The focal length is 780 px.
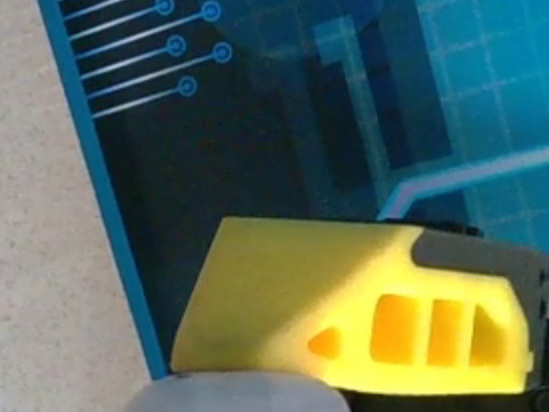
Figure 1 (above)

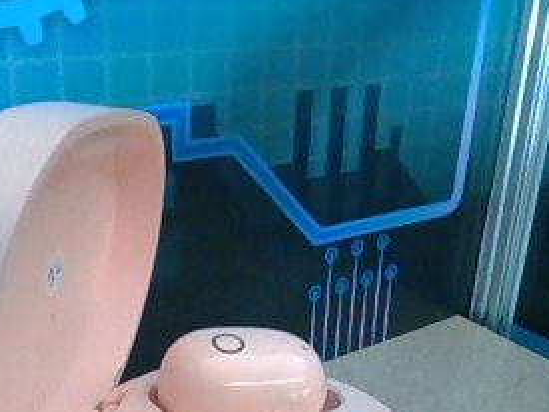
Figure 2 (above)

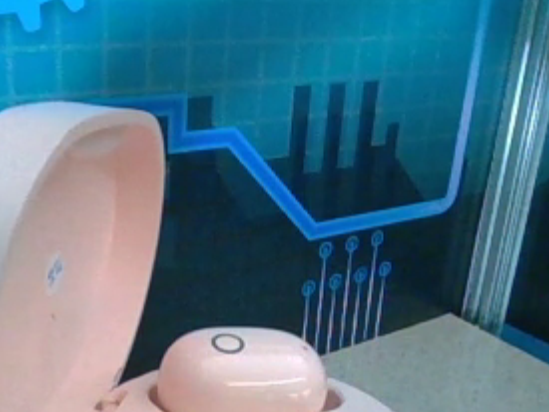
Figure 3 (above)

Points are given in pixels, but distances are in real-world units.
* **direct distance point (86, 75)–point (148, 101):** 5.8 centimeters
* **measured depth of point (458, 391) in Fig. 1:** 12.7 centimeters
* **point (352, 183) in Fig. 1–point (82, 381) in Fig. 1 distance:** 27.7 centimeters
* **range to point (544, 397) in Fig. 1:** 15.5 centimeters
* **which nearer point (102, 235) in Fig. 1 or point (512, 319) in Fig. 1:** Point (512, 319) in Fig. 1
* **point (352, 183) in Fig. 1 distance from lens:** 67.0 centimeters
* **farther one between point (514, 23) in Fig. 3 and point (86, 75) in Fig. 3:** Point (514, 23) in Fig. 3
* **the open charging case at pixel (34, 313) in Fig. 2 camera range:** 8.0 centimeters
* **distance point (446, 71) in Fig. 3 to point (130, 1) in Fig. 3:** 37.3 centimeters
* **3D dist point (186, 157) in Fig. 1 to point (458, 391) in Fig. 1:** 58.5 centimeters
